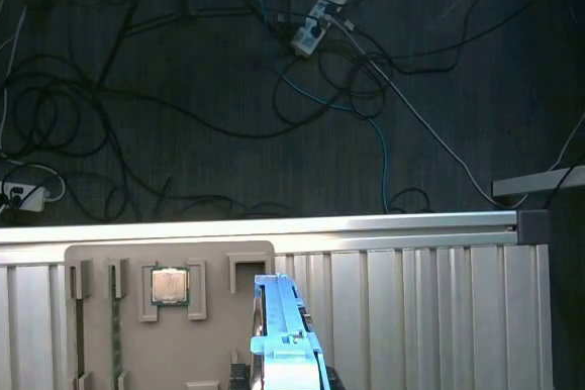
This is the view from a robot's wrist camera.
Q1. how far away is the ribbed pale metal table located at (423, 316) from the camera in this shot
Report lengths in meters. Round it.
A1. 0.43 meters.

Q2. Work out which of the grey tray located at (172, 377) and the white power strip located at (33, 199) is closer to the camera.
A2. The grey tray.

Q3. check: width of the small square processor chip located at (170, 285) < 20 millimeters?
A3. No.

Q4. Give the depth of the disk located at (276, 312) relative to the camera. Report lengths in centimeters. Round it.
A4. 17 centimeters.

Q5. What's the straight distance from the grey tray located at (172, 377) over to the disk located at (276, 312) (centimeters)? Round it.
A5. 27 centimeters.

